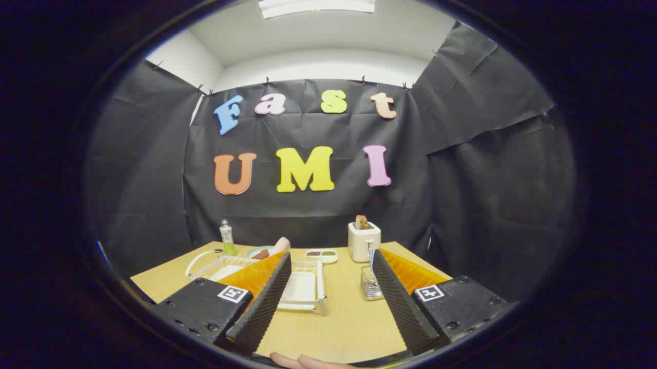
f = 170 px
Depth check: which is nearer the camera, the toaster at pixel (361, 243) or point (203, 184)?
Of the toaster at pixel (361, 243) and point (203, 184), the one in front from the camera's view is the toaster at pixel (361, 243).
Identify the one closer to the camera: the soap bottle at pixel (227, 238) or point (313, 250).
Between point (313, 250) and the soap bottle at pixel (227, 238), the nearer to the camera turns out to be the soap bottle at pixel (227, 238).
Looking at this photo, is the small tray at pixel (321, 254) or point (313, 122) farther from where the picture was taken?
In terms of distance to the camera, between the small tray at pixel (321, 254) and point (313, 122) the larger belongs to point (313, 122).
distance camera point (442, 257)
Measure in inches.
The range from the camera to point (442, 257) is 33.0in.
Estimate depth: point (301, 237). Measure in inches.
From the look of it, point (301, 237) is 37.6in from the camera.
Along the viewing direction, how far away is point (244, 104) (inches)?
Measured from the camera, point (244, 104) is 37.6in away.
